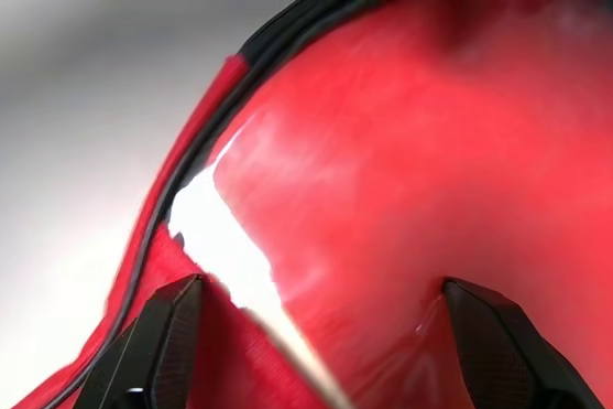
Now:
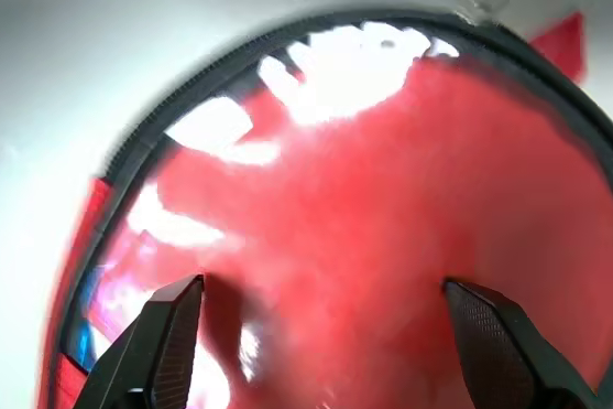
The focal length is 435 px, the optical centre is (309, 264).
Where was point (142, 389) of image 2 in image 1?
on the gripper
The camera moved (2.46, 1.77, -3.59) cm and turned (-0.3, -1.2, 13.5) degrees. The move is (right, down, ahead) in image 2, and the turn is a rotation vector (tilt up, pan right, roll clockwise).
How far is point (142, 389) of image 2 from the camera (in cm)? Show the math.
Match in image 1: it moves with the camera, so can't triangulate
Depth ≈ 7.7 cm
